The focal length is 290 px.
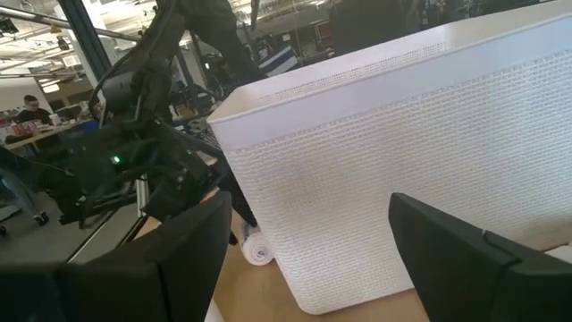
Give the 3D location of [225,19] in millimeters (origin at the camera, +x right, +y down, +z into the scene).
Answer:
(-108, -258, 520)

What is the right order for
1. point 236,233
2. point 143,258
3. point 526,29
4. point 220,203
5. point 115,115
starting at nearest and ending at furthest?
point 143,258, point 220,203, point 526,29, point 115,115, point 236,233

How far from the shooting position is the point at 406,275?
0.278 meters

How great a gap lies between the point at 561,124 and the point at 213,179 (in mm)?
338

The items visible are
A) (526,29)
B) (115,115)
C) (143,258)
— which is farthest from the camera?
(115,115)

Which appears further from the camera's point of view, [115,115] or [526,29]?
[115,115]

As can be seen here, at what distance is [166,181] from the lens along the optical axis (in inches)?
13.09

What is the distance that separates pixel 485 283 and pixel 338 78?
14.94 inches

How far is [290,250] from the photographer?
255mm

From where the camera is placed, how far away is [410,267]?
0.300 ft

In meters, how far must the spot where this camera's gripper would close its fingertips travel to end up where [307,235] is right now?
0.150

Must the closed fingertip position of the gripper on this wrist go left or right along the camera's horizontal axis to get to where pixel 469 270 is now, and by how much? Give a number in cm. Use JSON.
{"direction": "right", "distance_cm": 3.2}

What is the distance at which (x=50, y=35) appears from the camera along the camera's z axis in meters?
4.222

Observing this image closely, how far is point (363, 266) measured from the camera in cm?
27.0

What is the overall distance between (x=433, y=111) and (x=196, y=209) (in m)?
0.187

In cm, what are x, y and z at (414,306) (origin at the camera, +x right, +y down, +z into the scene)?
(11.9, 13.3, 26.6)

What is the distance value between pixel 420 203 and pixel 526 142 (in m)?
0.195

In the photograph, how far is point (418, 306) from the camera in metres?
0.265

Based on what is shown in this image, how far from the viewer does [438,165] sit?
8.97 inches

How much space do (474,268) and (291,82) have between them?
371 millimetres

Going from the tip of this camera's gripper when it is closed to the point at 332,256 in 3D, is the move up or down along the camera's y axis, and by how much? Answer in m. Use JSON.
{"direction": "down", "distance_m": 0.067}

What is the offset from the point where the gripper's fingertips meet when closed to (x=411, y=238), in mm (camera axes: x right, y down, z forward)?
(29, 5, -19)

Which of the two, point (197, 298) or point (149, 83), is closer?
point (197, 298)

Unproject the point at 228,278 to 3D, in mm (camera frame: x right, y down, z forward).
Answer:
(-75, 153, 379)

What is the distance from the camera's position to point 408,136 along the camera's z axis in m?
0.216

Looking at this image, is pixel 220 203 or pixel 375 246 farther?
pixel 375 246

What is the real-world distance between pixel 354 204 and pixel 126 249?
0.202 meters
